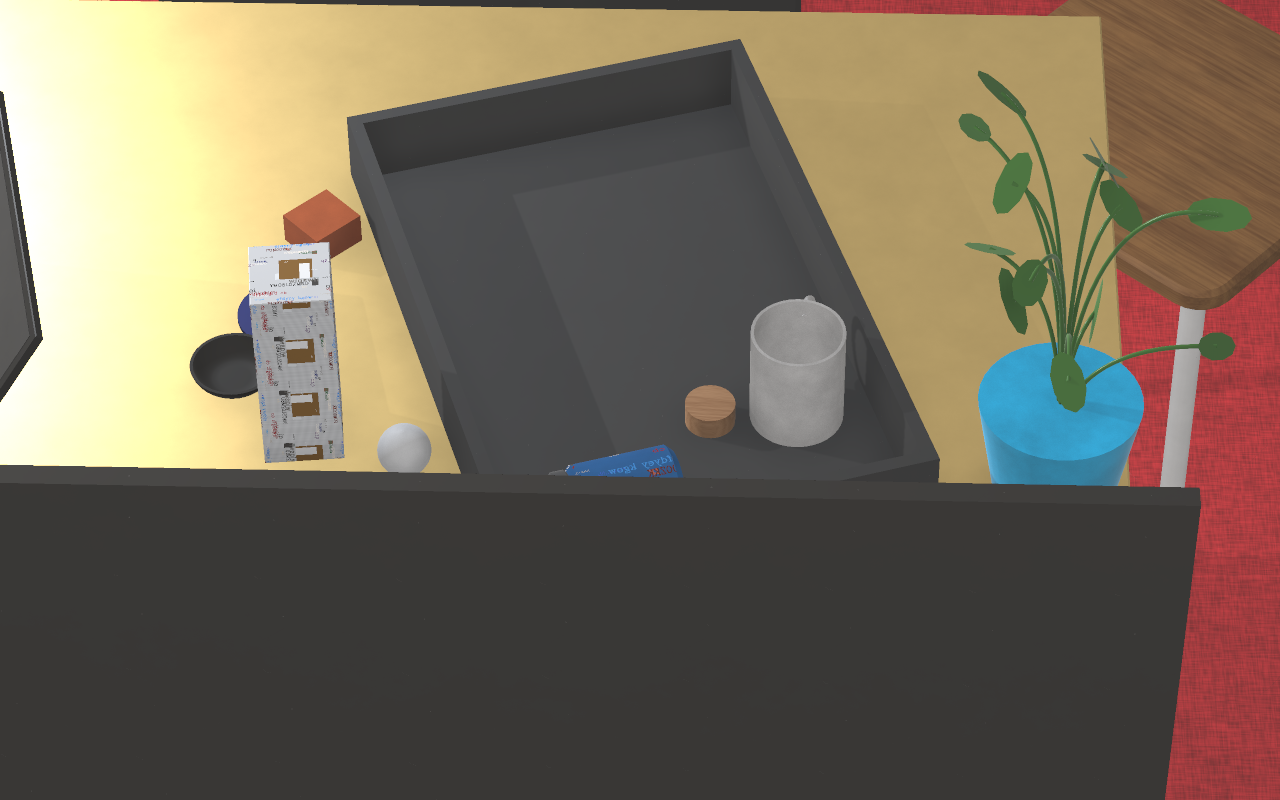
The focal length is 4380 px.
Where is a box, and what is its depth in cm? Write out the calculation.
Position in the image: (296, 352)
Edges: (254, 355), (337, 349)
Apparent size = sqrt((337 - 254)^2 + (355 - 349)^2) = 83 px
Real size: about 7.4 cm
Depth = focal length * real size / apparent size = 4380 * 7.4 / 83 = 390.5 cm
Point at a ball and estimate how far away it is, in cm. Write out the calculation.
Position in the image: (404, 448)
Edges: (377, 448), (430, 448)
Apparent size = 430 - 377 = 53 px
Real size: about 4.8 cm
Depth = focal length * real size / apparent size = 4380 * 4.8 / 53 = 396.7 cm
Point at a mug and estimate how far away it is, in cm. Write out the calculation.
Position in the image: (797, 372)
Edges: (796, 446), (798, 299)
Apparent size = sqrt((798 - 796)^2 + (446 - 299)^2) = 147 px
Real size: about 13.5 cm
Depth = focal length * real size / apparent size = 4380 * 13.5 / 147 = 402.2 cm
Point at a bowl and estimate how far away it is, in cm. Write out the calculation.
Position in the image: (226, 366)
Edges: (190, 370), (254, 363)
Apparent size = sqrt((254 - 190)^2 + (370 - 363)^2) = 64 px
Real size: about 6.1 cm
Depth = focal length * real size / apparent size = 4380 * 6.1 / 64 = 417.5 cm
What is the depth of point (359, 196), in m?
4.282
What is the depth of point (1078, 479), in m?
3.871
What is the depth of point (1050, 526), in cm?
348.0
